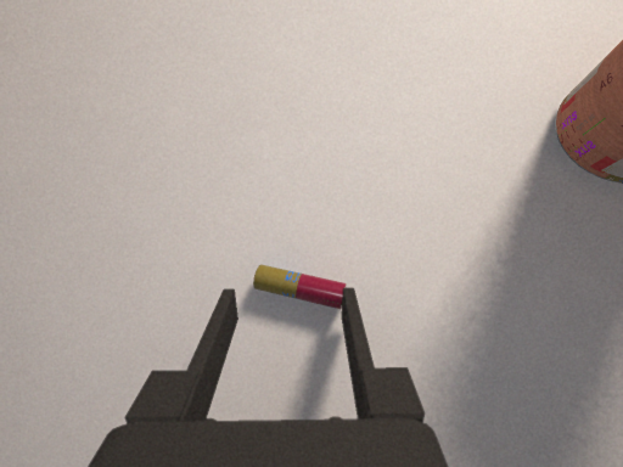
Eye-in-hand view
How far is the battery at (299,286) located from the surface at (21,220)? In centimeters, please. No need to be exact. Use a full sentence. The segment joining the battery at (299,286) and the surface at (21,220) has a length of 21 centimeters.
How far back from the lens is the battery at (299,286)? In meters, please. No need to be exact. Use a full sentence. The distance between the lens and the battery at (299,286) is 0.16 meters.
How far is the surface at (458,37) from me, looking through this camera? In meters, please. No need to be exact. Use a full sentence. Seen from the camera, the surface at (458,37) lies at a depth of 0.20 meters.
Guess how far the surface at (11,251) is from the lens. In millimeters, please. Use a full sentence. Looking through the camera, the surface at (11,251) is about 209 millimeters away.
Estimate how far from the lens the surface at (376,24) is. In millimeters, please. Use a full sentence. Along the camera's viewing axis, the surface at (376,24) is 212 millimeters out.
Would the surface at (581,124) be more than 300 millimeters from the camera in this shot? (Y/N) N
